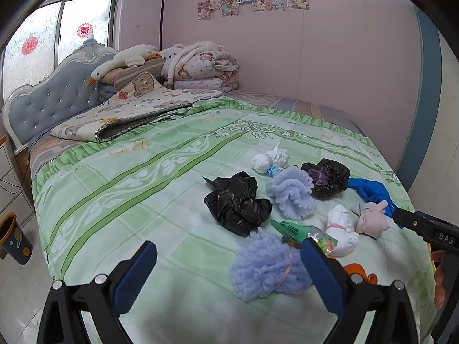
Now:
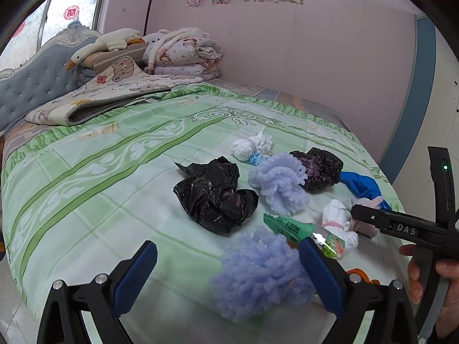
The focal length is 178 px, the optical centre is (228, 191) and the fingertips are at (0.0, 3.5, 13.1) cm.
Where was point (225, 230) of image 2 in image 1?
[245, 231]
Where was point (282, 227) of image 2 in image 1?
[284, 230]
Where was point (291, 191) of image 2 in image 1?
[300, 199]
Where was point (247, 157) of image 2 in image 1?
[265, 170]
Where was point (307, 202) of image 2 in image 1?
[315, 208]
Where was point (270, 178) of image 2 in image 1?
[282, 189]
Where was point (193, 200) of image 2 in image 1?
[220, 208]
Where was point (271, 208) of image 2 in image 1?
[283, 214]
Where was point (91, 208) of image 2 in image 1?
[132, 216]
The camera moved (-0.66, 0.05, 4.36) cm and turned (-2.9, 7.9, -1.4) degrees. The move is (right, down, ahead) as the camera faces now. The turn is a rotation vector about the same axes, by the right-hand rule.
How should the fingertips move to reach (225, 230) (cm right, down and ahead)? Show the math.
Match in image 1: (245, 231)
Lens distortion: small
Without the rotation = (245, 231) rotated by (2.9, -7.9, 1.4) degrees = (219, 222)
Shift in y = 222 - 230 = -8 px, too small to triangulate
Depth ≈ 16.1 cm
Right of the camera = (x - centre x) · depth / focal length = (225 - 228) · 16.1 / 178 = -0.3 cm
Down from the camera = (y - centre y) · depth / focal length = (230 - 191) · 16.1 / 178 = 3.5 cm
From the fingertips = (right, down, depth) - fingertips = (-0.3, 3.5, 16.1) - (0.0, 3.5, 13.1) = (-0.3, 0.0, 3.0) cm
Would the fingertips close on that exact spot? no
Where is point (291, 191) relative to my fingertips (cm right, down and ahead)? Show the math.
Match in image 1: (300, 199)
Lens distortion: too large to triangulate
Depth ≈ 19.0 cm
Right of the camera ≈ 7.1 cm
Down from the camera ≈ 0.0 cm
From the fingertips = (right, down, depth) - fingertips = (7.1, 0.0, 19.0) - (0.0, 3.5, 13.1) = (7.1, -3.5, 5.9) cm
Would the fingertips close on that exact spot? no
